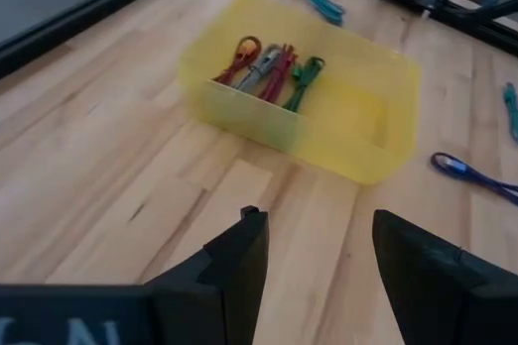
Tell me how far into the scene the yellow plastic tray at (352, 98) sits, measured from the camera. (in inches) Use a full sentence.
Looking through the camera, the yellow plastic tray at (352, 98) is about 17.9 inches away.

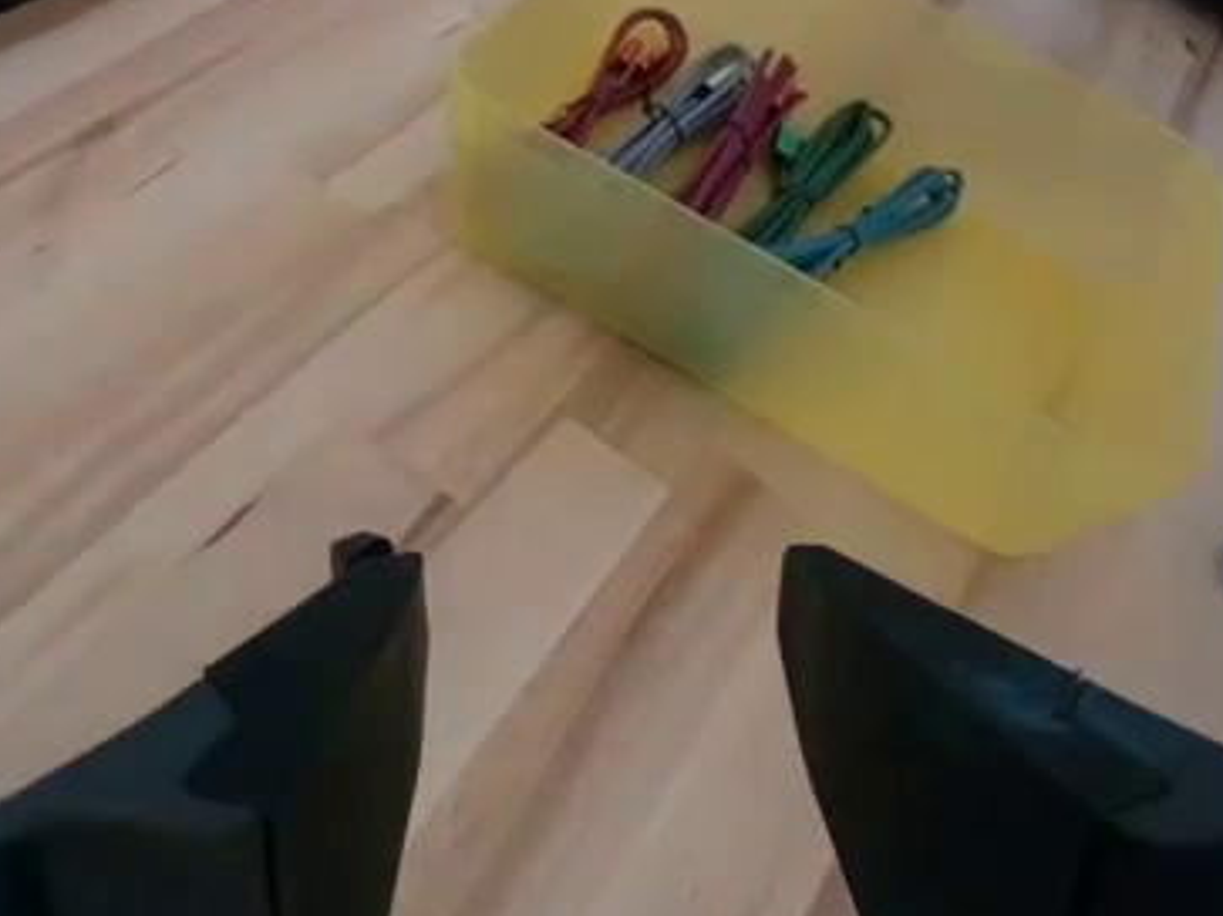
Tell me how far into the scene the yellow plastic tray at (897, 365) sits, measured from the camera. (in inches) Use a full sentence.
Looking through the camera, the yellow plastic tray at (897, 365) is about 12.4 inches away.

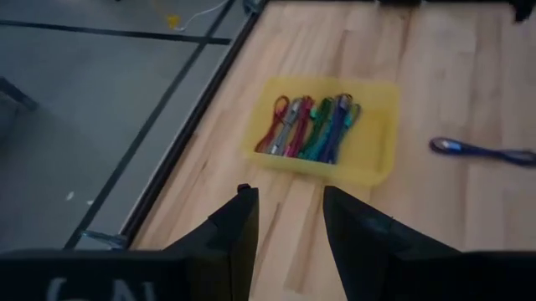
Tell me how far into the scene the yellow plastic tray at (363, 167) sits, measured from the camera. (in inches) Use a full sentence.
Looking through the camera, the yellow plastic tray at (363, 167) is about 19.3 inches away.

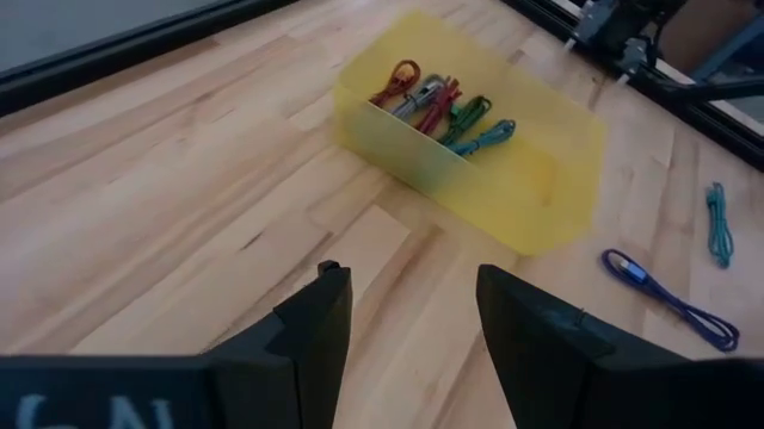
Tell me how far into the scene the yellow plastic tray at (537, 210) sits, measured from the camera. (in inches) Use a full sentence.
Looking through the camera, the yellow plastic tray at (537, 210) is about 12.3 inches away.

